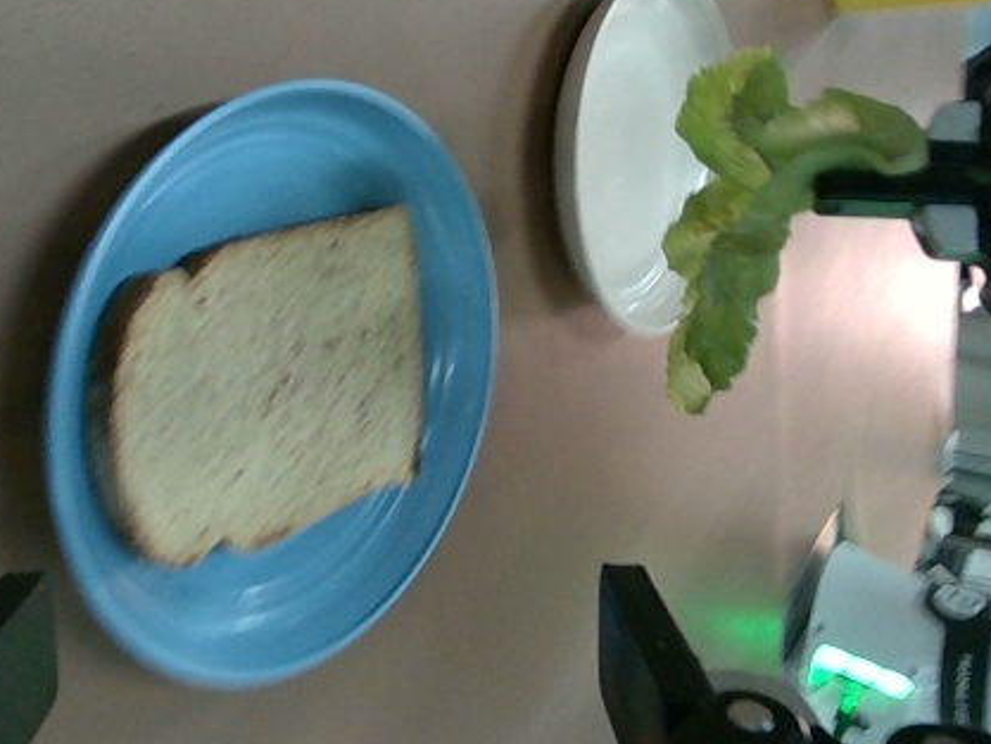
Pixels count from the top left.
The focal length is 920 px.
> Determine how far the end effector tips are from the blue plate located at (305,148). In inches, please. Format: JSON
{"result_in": 7.5}
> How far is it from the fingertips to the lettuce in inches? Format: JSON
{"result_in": 11.2}
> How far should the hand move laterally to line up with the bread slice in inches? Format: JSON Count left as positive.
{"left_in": 1.3}
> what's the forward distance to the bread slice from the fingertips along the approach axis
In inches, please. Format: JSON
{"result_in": 5.5}
